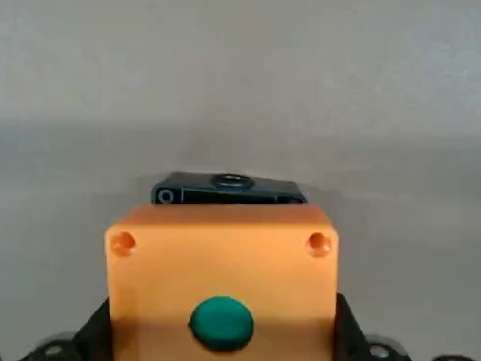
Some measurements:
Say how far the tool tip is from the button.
3.0cm.

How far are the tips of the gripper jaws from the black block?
My estimate: 5.0cm.

